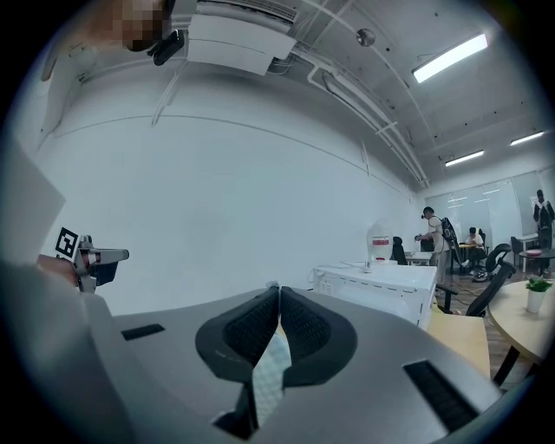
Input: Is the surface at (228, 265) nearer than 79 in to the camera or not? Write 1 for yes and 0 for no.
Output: 1
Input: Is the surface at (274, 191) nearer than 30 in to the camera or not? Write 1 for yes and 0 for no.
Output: 0
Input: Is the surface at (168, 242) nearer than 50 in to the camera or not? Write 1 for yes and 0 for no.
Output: 1
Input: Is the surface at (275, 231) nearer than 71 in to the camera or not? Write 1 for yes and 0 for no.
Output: 1
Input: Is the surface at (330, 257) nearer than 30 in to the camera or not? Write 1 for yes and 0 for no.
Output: 0
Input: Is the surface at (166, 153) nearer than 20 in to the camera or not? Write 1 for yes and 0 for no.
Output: 0
